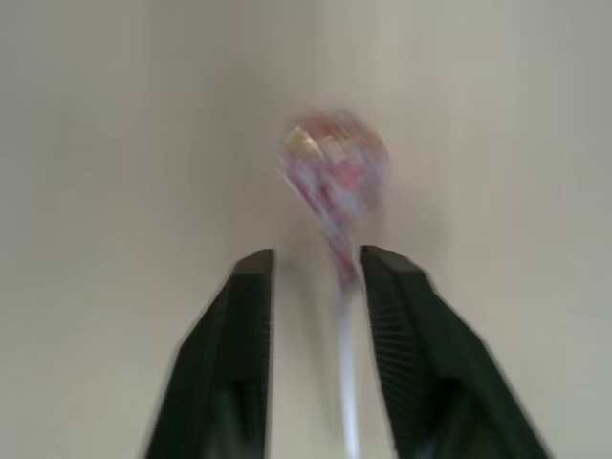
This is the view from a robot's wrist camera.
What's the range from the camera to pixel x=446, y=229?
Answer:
103 mm
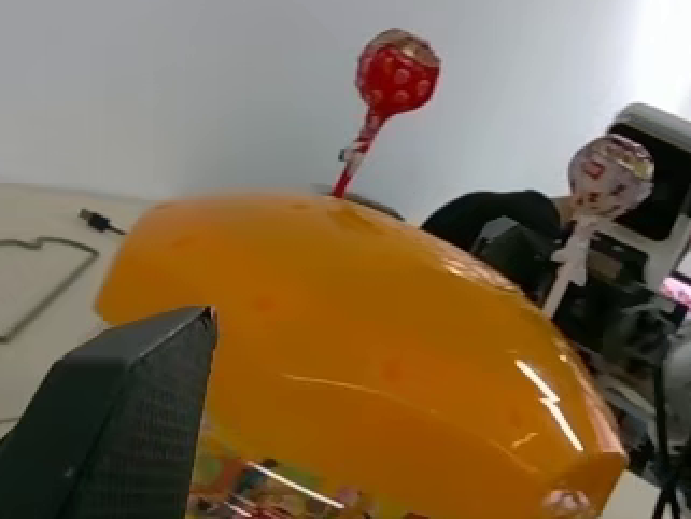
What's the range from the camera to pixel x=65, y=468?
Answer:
64 mm
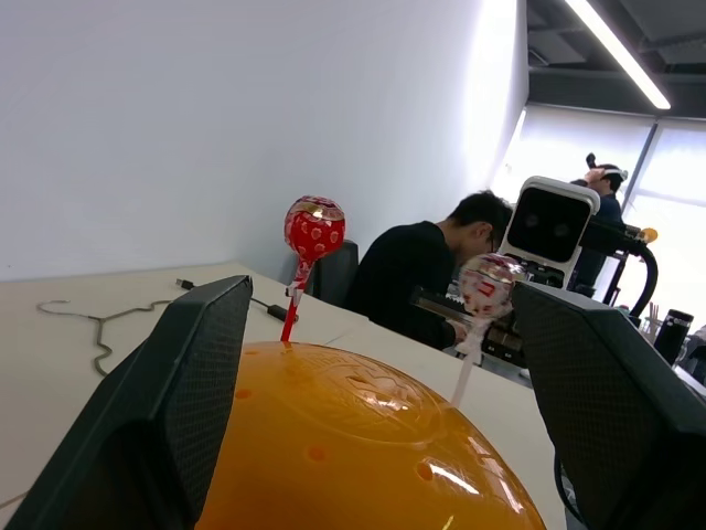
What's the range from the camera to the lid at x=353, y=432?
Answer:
122 mm
